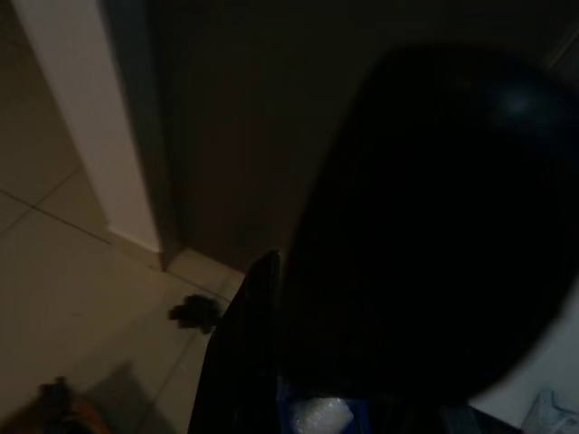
Q1. What's the 3D distance the surface at x=158, y=183 to the surface at x=134, y=155?
A) 11 cm
B) 29 cm
C) 47 cm
D) 18 cm
A1. A)

Q2. What's the distance from my viewpoint to the surface at x=507, y=91?
A) 11 cm
B) 7 cm
C) 18 cm
A2. B)

Q3. Figure out the depth difference between the surface at x=204, y=255 and the closer surface at x=135, y=102
A) 105 cm
B) 37 cm
C) 74 cm
D) 52 cm
A3. B)

Q4. Give me the difference in range between the surface at x=52, y=187 and the surface at x=134, y=155, the first being farther.
A) 21 cm
B) 37 cm
A4. B)

Q5. Going by depth from the camera, is the surface at x=158, y=183 the nearer one relative to the surface at x=110, y=297?
A) Yes
B) No
A5. A)

Q6. Taking depth into account, what's the distance between the surface at x=52, y=187 and the surface at x=135, y=102?
A) 31 cm
B) 60 cm
C) 16 cm
D) 8 cm
A6. B)

